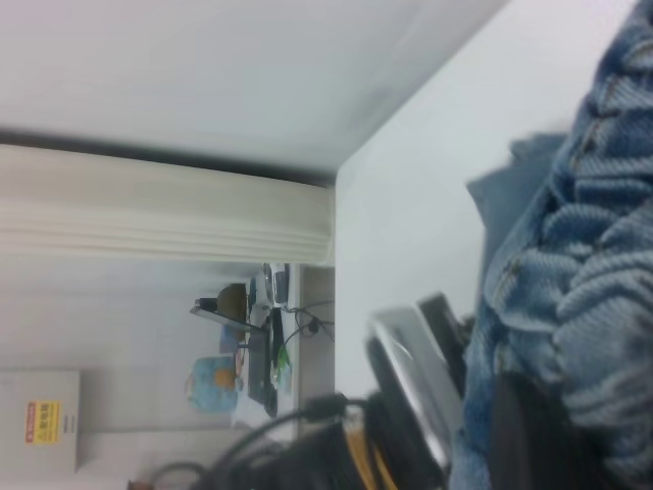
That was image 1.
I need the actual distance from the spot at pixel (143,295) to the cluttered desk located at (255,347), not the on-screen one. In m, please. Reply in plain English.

Measured point to point, the spot at pixel (143,295) and the cluttered desk located at (255,347) are 1.08 meters apart.

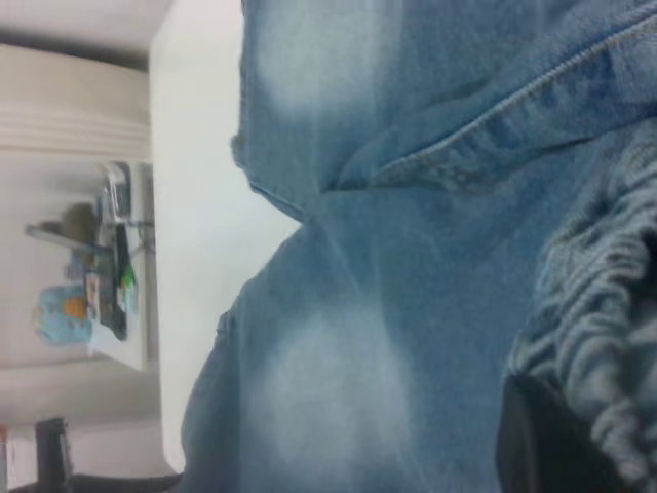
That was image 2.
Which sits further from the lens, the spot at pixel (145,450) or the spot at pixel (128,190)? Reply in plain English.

Of the spot at pixel (128,190) and the spot at pixel (145,450), the camera is farther from the spot at pixel (145,450).

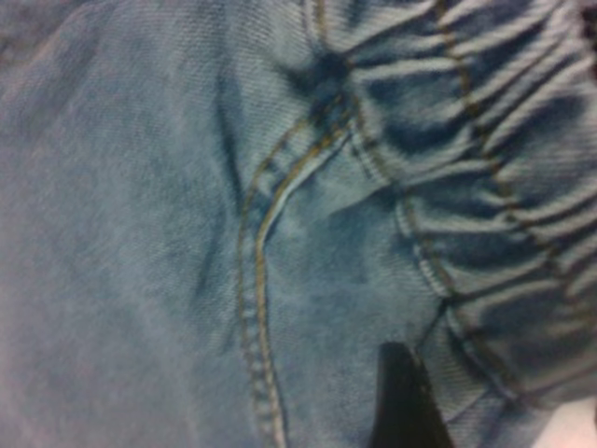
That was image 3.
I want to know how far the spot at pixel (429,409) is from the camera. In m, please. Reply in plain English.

Along the camera's viewing axis, the spot at pixel (429,409) is 0.10 meters out.

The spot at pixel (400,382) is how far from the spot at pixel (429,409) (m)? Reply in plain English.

The 3D distance between the spot at pixel (429,409) and the spot at pixel (400,382) comes to 0.01 meters.

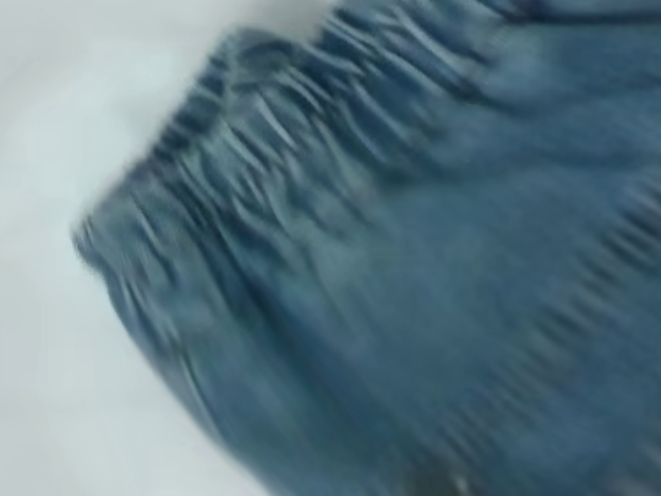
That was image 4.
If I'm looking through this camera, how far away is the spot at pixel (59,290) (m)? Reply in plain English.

Seen from the camera, the spot at pixel (59,290) lies at a depth of 0.35 meters.

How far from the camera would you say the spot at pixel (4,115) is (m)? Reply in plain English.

The spot at pixel (4,115) has a depth from the camera of 0.35 meters.

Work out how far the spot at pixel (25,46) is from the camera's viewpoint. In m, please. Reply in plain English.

The distance between the lens and the spot at pixel (25,46) is 0.35 meters.

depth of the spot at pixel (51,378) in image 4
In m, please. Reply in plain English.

From the lens, the spot at pixel (51,378) in image 4 is about 0.36 meters away.

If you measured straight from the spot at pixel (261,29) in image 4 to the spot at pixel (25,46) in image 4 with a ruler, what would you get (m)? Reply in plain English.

Between the spot at pixel (261,29) in image 4 and the spot at pixel (25,46) in image 4, the distance is 0.08 meters.

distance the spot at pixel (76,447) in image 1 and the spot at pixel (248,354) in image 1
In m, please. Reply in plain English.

The spot at pixel (76,447) in image 1 and the spot at pixel (248,354) in image 1 are 1.28 meters apart.

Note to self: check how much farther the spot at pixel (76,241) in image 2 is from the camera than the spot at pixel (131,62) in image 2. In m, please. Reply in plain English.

The additional distance from the camera to the spot at pixel (76,241) in image 2, beyond the spot at pixel (131,62) in image 2, is 1.39 meters.

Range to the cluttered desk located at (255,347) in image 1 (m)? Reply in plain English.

The z-distance from the camera to the cluttered desk located at (255,347) in image 1 is 2.41 meters.

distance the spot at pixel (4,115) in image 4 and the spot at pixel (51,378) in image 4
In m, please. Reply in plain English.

The distance from the spot at pixel (4,115) in image 4 to the spot at pixel (51,378) in image 4 is 0.09 meters.

